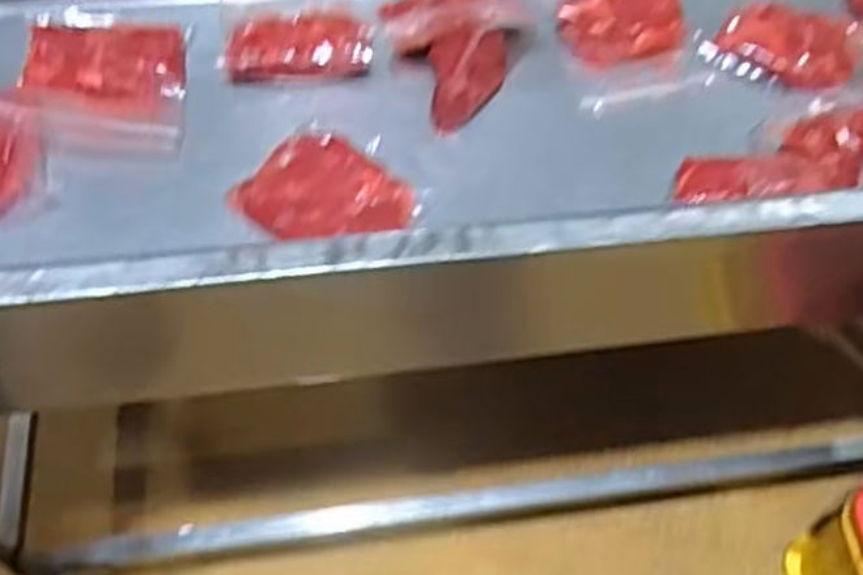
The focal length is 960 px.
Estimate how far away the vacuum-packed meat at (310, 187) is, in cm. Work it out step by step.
Endpoints: (231, 206), (409, 187)
Real size ~ 16.7 cm
Size in pixels = sqrt((409 - 231)**2 + (206 - 187)**2) = 179 px
Distance from the camera = focal length * real size / size in pixels = 960 * 16.7 / 179 = 89.6 cm
